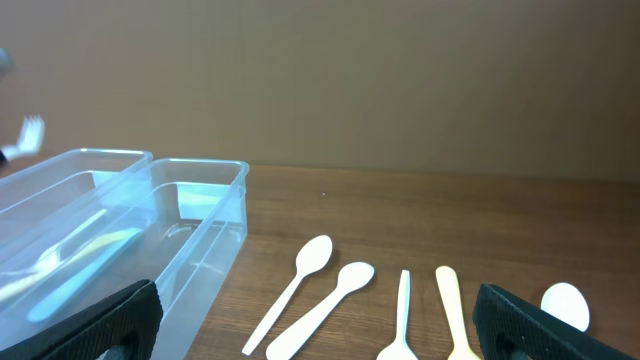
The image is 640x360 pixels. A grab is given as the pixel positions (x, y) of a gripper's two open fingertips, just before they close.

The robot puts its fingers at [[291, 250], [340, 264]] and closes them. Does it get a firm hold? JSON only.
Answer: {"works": true}

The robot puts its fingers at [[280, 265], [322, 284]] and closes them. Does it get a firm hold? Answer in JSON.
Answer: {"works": false, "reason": "slips"}

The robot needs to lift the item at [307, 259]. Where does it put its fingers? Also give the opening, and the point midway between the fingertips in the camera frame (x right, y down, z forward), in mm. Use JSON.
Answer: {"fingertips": [[295, 250], [335, 267]], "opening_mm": 57, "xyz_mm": [-2, 95, 388]}

